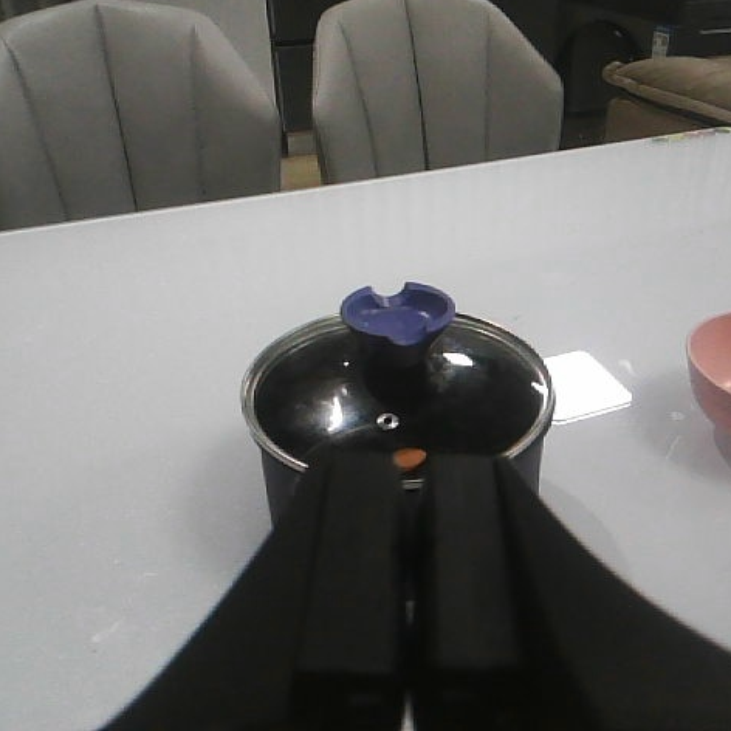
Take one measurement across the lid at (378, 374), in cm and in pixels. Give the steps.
Actual size ≈ 17.1 cm
Endpoints: (244, 382), (544, 365)
Size in the image = √((544 − 244)² + (382 − 365)²) = 300 px
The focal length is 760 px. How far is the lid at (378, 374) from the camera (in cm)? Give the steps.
Distance = focal length × actual size / size in the image = 760 × 17.1 / 300 = 43.3 cm
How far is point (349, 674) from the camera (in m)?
0.07
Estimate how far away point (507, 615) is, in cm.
8.2
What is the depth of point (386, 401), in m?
0.40
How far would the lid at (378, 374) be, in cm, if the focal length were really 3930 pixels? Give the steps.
Distance = focal length × actual size / size in the image = 3930 × 17.1 / 300 = 224.0 cm
